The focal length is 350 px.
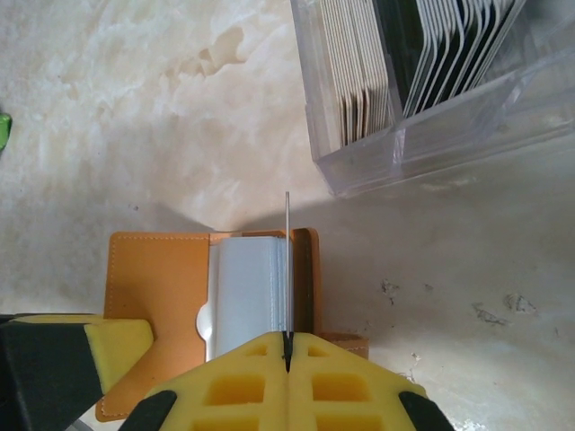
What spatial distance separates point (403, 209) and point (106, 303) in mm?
168

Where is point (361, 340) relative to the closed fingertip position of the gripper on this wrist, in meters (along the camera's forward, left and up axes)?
(0.057, -0.031, -0.016)

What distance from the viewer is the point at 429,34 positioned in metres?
0.08

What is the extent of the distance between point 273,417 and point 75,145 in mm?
355

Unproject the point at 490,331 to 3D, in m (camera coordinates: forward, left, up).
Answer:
(0.129, -0.075, -0.041)

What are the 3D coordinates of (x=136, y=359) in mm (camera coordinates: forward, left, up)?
(190, 82, -76)

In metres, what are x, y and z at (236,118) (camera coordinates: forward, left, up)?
(0.213, 0.031, 0.060)

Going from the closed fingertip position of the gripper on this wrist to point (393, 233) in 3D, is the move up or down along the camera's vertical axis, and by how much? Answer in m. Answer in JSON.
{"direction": "up", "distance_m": 0.029}

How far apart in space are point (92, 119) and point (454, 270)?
0.32 meters

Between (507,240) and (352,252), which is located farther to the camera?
(352,252)

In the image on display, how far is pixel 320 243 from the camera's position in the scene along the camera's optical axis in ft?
0.57

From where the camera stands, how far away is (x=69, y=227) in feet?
1.07

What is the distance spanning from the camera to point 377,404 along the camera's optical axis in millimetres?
60

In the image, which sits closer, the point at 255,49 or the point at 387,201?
the point at 387,201

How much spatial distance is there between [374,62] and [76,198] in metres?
0.31

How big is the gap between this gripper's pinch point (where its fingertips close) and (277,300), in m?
0.06

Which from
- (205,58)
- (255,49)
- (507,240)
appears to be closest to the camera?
(507,240)

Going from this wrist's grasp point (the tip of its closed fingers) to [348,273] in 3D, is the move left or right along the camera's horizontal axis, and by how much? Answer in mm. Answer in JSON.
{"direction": "right", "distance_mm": 27}

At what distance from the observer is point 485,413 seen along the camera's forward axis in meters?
0.13

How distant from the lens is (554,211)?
0.396 feet

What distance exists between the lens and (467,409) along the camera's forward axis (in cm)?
13.1

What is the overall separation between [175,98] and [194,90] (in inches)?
0.78

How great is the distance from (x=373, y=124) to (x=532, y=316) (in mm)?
87

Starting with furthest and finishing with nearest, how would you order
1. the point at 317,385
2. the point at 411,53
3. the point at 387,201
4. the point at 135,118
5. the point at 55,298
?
the point at 55,298, the point at 135,118, the point at 387,201, the point at 411,53, the point at 317,385

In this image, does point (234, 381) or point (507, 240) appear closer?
point (234, 381)

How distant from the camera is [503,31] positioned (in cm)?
8.1

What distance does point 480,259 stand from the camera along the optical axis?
133 millimetres
